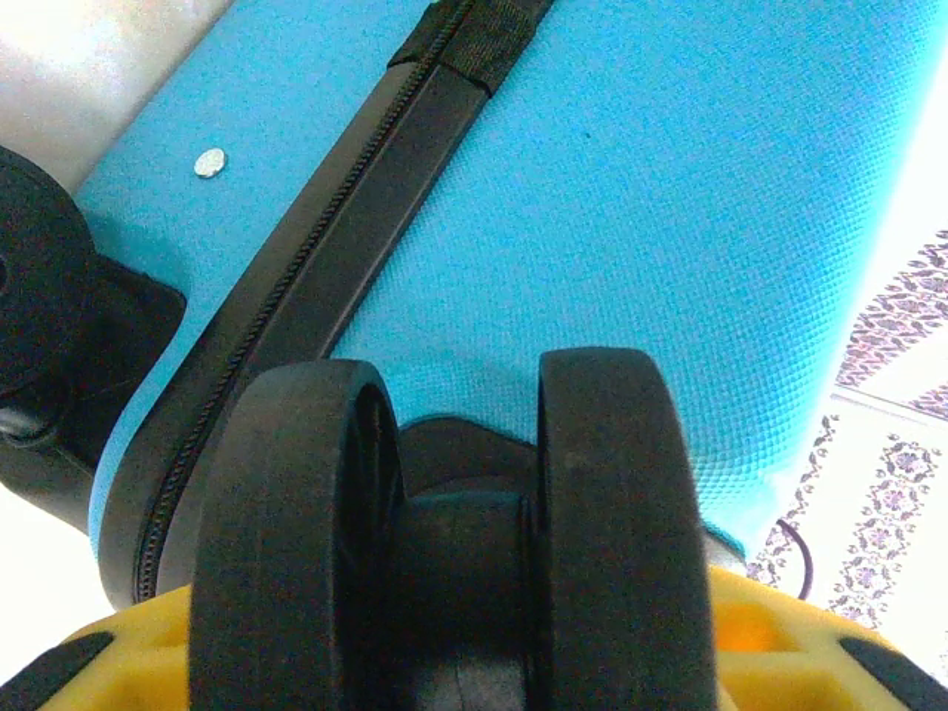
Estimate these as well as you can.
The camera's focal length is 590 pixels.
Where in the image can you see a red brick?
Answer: I don't see any red brick in this image.
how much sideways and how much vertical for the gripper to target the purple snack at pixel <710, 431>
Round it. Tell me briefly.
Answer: I don't see a purple snack.
